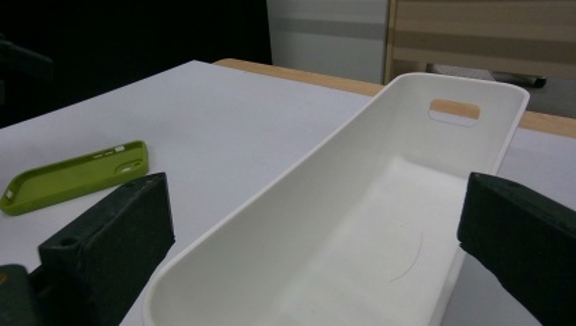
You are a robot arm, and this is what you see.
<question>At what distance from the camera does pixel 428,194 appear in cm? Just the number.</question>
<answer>27.2</answer>
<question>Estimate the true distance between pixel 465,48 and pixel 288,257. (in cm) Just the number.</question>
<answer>142.2</answer>
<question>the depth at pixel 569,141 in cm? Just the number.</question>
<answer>31.5</answer>
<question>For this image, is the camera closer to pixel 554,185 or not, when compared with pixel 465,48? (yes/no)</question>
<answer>yes</answer>
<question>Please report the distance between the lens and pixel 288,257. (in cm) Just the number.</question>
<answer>19.9</answer>
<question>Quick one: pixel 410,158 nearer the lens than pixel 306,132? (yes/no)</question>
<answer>yes</answer>
